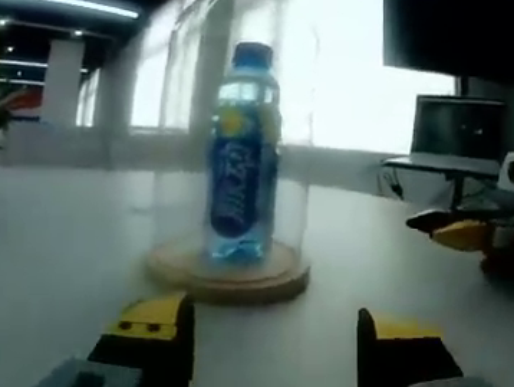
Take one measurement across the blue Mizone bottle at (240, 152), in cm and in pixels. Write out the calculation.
Actual span ~ 6.3 cm
Opposite edges: (210, 150), (277, 155)
Span in pixels = sqrt((277 - 210)**2 + (155 - 150)**2) = 67 px
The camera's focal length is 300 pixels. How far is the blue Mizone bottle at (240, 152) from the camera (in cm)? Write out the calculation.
Distance = focal length * actual span / span in pixels = 300 * 6.3 / 67 = 28.2 cm
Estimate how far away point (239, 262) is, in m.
0.279
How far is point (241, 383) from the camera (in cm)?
13.4
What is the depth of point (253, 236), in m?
0.283
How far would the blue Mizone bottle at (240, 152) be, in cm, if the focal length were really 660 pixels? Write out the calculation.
Distance = focal length * actual span / span in pixels = 660 * 6.3 / 67 = 62.1 cm
